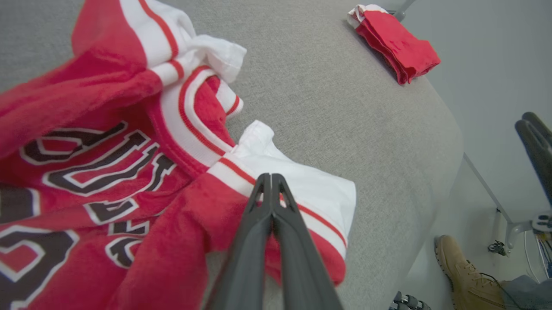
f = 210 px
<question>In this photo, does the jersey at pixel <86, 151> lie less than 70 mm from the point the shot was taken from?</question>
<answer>No.</answer>
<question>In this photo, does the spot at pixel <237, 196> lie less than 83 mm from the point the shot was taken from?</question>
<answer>No.</answer>
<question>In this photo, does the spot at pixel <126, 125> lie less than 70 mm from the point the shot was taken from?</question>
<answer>No.</answer>
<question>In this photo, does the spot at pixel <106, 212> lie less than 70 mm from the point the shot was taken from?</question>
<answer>No.</answer>
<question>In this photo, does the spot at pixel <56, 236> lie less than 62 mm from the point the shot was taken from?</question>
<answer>No.</answer>
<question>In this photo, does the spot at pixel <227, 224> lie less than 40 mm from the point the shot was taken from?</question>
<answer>No.</answer>
